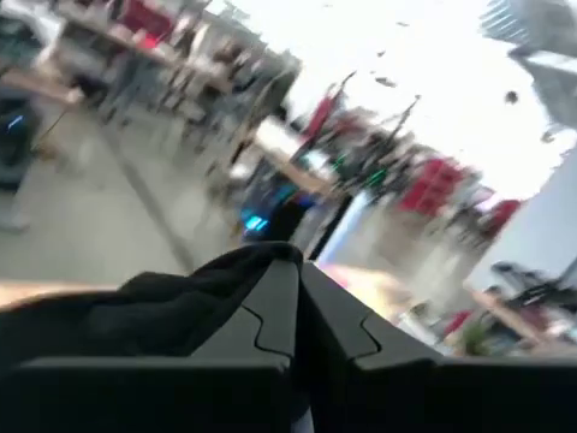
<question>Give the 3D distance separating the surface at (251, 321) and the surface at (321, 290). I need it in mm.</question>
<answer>about 20 mm</answer>
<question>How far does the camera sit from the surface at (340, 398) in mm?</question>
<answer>about 63 mm</answer>
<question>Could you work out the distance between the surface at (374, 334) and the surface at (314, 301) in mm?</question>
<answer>about 16 mm</answer>
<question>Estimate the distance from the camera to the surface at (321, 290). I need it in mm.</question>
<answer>about 82 mm</answer>
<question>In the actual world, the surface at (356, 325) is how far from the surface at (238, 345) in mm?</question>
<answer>about 21 mm</answer>
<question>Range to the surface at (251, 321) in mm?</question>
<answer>about 68 mm</answer>
